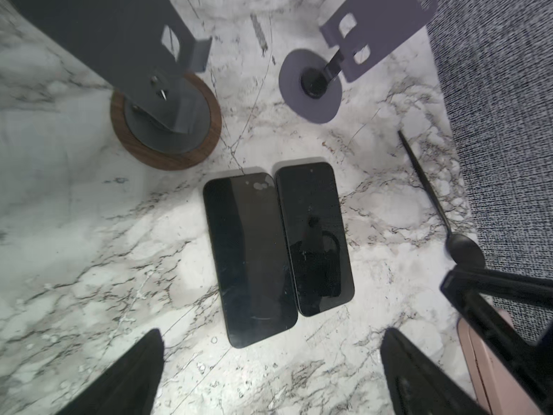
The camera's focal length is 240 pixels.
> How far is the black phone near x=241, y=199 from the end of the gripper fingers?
That's about 15.0 cm.
